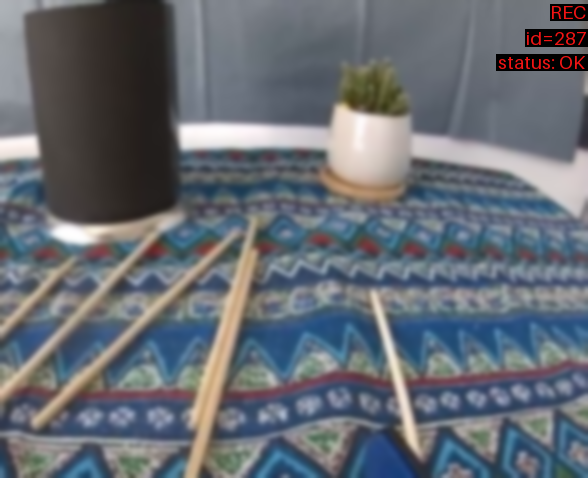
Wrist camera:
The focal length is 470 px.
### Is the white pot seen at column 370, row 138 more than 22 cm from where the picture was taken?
Yes.

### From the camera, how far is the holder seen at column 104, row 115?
27.3 cm.

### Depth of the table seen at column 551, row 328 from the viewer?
25.8 cm.

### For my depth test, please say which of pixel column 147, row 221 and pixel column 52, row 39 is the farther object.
Pixel column 147, row 221.

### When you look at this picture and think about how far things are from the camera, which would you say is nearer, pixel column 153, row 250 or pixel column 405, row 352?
Pixel column 405, row 352.

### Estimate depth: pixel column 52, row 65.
25.4 cm.

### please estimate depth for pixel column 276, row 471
15.3 cm.

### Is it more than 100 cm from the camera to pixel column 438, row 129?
No.

